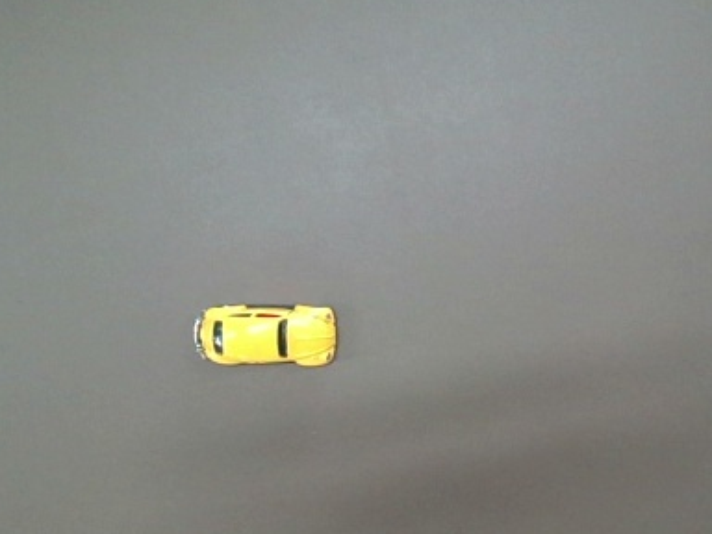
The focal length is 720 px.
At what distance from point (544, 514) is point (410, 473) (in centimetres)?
11.9

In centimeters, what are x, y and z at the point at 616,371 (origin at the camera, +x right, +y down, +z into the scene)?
(21.5, 8.6, 57.1)

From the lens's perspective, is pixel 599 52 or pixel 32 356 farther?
pixel 32 356

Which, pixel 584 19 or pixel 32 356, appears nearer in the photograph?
pixel 584 19

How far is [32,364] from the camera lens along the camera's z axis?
604 mm

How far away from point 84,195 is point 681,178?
1.555 feet

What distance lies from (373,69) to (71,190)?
256mm

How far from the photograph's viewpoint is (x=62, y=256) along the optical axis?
59.8 cm

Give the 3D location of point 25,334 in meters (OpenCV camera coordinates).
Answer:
(-0.267, 0.056, 0.603)

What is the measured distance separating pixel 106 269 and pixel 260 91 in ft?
0.614

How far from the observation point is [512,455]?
0.580 metres

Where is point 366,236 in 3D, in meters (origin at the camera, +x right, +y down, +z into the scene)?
(0.009, -0.023, 0.581)

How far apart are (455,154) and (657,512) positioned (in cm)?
34.5

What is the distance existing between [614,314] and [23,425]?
495 mm

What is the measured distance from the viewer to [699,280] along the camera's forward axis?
56.3 cm

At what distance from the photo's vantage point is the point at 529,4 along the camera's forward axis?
56.5 centimetres

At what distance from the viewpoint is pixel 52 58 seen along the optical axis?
0.591 m

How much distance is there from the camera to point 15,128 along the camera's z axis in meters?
0.596

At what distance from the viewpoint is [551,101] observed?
56.6 centimetres

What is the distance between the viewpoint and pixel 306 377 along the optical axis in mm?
590
